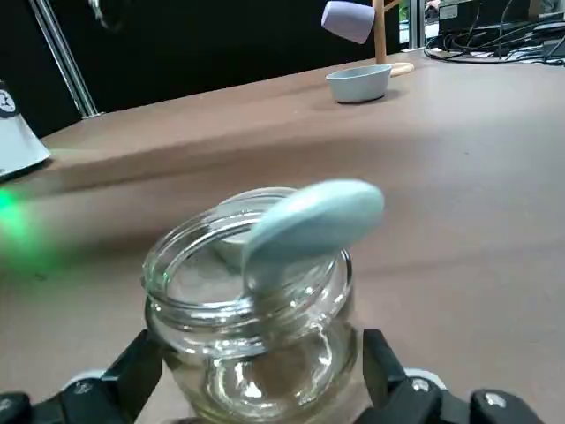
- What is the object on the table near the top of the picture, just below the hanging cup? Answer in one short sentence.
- It is a small, light-coloured bowl.
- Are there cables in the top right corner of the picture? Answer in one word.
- Yes
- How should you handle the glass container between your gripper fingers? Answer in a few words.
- Gently, keeping it upright.
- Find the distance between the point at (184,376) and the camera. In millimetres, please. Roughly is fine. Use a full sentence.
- From where the picture was taken, the point at (184,376) is about 131mm away.
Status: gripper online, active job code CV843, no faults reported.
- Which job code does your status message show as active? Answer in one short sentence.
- The active job code is CV843.
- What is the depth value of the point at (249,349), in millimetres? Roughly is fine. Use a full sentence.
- The point at (249,349) appears at a camera distance of 121mm.
